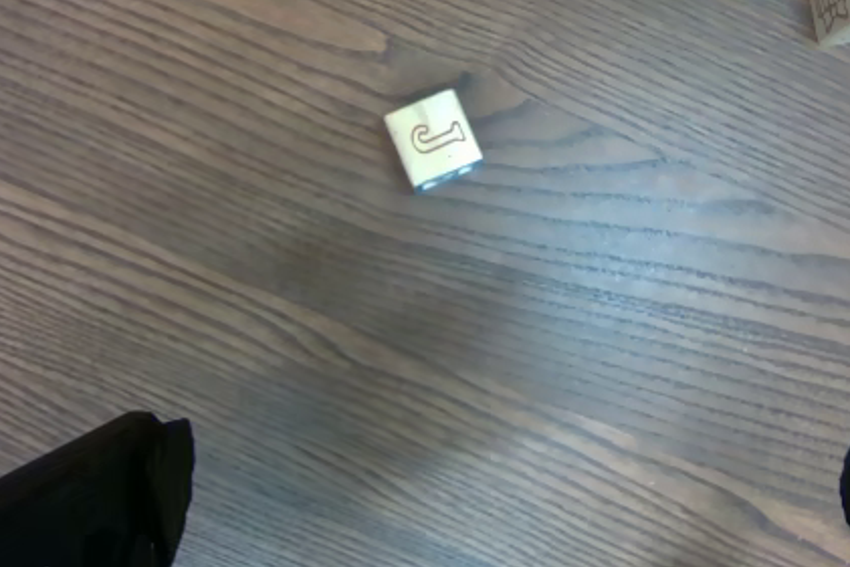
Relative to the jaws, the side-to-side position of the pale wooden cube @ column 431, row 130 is 0.024 m to the left.
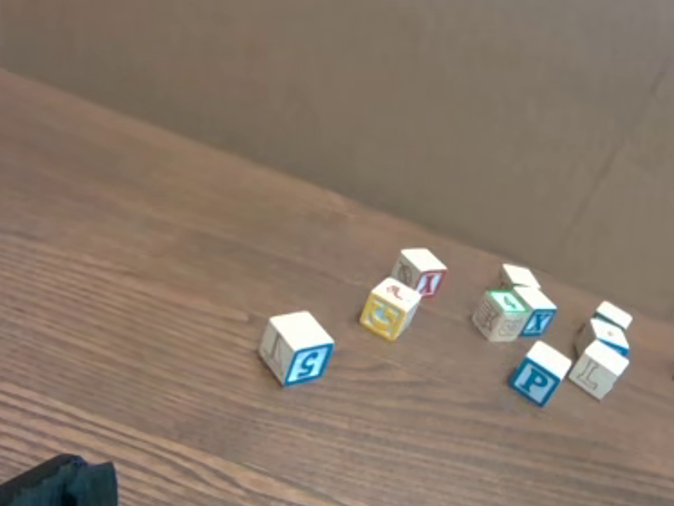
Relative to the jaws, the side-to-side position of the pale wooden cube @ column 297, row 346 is 0.051 m to the left.
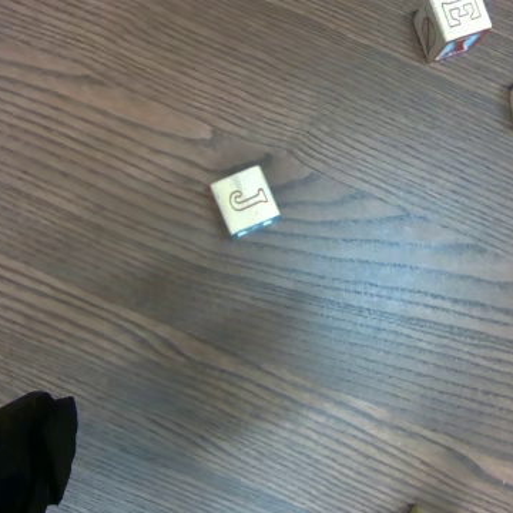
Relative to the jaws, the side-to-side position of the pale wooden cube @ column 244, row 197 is 0.024 m to the left.
